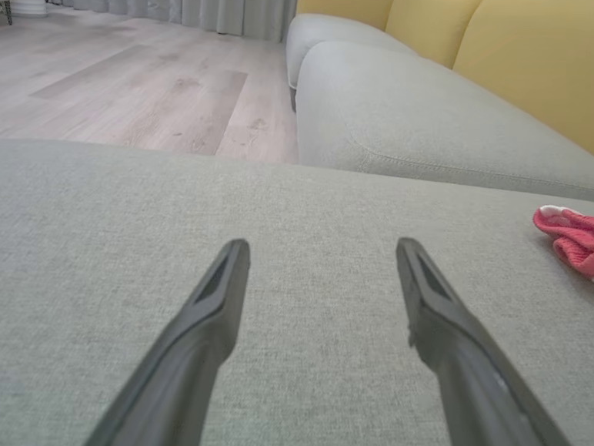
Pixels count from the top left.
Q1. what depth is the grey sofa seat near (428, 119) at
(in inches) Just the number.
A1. 26.0

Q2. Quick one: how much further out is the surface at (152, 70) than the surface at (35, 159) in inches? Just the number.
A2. 63.3

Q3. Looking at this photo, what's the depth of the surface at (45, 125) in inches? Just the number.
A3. 48.0

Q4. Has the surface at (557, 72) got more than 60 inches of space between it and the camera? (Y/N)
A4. N.

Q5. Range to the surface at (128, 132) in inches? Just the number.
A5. 50.0

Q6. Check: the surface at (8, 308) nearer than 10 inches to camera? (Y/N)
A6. Y.

